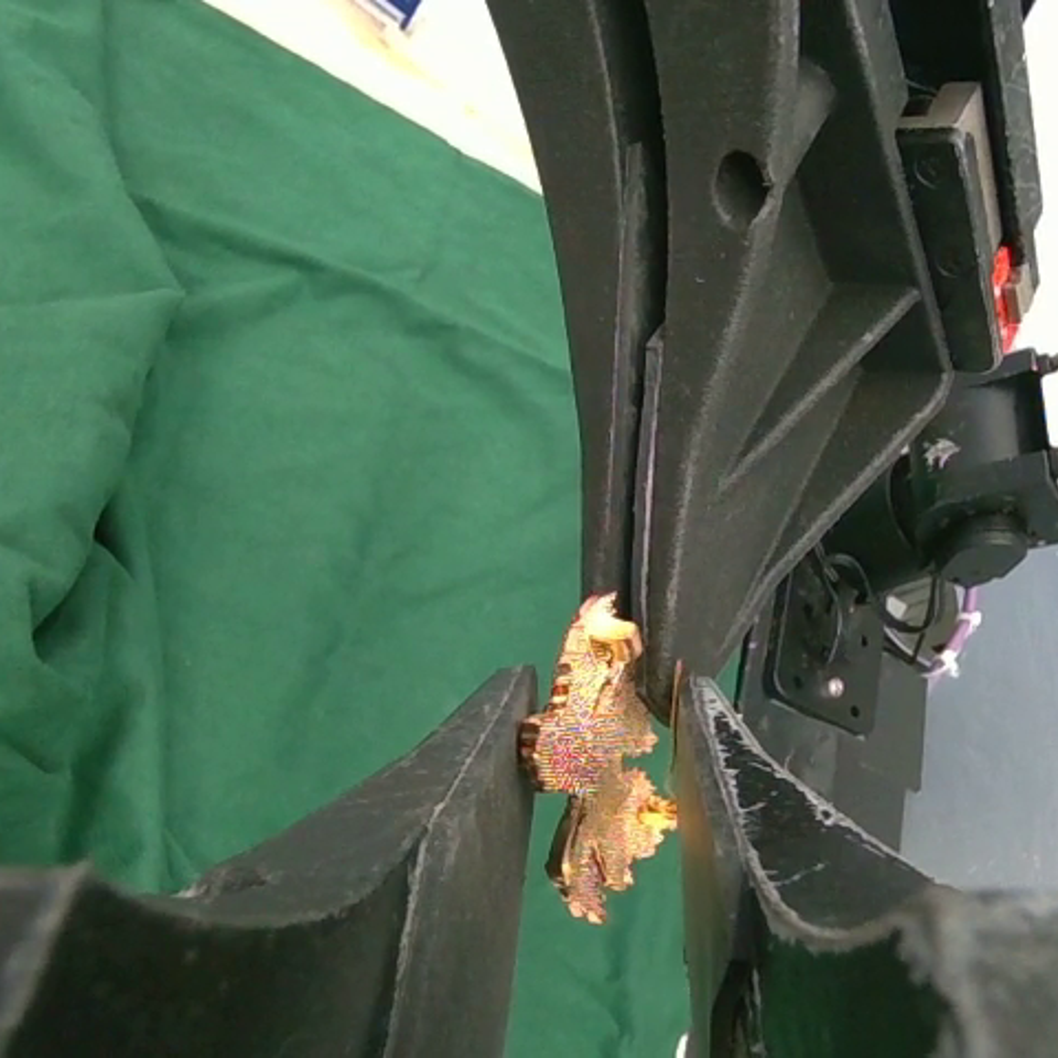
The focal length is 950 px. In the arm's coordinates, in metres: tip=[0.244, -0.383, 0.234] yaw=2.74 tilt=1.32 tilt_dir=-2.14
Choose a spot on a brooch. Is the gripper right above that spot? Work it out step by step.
Brooch: pixel (591, 750)
Spot straight below the gripper: (606, 690)
Offset right in the image ≈ -0.007 m
Offset up in the image ≈ -0.011 m
Image right, in the arm's axes = (cos(yaw), sin(yaw)) = (cos(2.74), sin(2.74)) = (-0.920, 0.391)
Image up, in the arm's axes = (-sin(yaw), cos(yaw)) = (-0.391, -0.920)
Move = offset right × image right + offset up × image up = -0.007 × (-0.920, 0.391) + (-0.011) × (-0.391, -0.920) = (0.011, 0.007) m
New position = tip + move = (0.244, -0.383) + (0.011, 0.007) = (0.255, -0.376) m
Distance to move = √(0.011² + 0.007²) = 0.013 m
Lined up (within 0.02 m)? 0.013 < 0.02, so yes
